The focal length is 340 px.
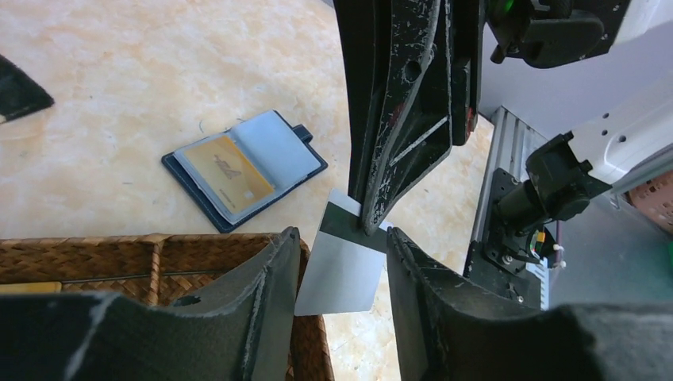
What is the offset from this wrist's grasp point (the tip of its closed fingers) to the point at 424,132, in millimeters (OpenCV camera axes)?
(44, -50, 34)

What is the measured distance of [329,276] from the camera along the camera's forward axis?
15.8 cm

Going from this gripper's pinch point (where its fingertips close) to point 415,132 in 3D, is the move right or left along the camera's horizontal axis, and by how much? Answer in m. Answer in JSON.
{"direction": "right", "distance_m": 0.039}

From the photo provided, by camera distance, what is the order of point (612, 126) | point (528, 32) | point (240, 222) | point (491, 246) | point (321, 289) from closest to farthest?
point (321, 289), point (528, 32), point (240, 222), point (612, 126), point (491, 246)

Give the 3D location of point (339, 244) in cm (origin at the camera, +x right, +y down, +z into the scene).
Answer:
(-0.1, 2.5, 16.0)

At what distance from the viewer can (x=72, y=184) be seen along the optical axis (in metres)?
0.297

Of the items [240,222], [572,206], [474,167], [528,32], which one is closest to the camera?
[528,32]

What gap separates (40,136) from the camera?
0.307 metres

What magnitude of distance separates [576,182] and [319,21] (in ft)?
1.589

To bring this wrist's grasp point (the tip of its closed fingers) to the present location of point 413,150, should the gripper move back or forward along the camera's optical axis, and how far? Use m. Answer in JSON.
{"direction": "forward", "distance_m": 0.045}

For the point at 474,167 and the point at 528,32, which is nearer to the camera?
the point at 528,32

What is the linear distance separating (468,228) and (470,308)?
0.448m

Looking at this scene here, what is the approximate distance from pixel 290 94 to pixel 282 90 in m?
0.012

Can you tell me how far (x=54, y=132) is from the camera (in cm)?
31.4

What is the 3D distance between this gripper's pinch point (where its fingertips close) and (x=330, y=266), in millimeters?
19

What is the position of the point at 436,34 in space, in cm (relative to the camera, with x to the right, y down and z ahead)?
(4.5, -7.3, 16.0)

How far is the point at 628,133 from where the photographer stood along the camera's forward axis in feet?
1.195

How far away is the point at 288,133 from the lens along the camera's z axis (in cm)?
41.4

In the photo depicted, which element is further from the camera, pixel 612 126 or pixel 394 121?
pixel 612 126

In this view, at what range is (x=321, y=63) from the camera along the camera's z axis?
55.0 centimetres

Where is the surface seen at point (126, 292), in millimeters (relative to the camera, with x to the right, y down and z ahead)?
(-172, 81, 270)

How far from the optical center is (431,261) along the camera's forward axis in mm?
104

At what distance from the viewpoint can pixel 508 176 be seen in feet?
1.914

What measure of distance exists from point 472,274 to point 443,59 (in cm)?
33.5

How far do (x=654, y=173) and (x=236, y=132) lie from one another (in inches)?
32.84

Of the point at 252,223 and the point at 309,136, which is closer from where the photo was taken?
the point at 252,223
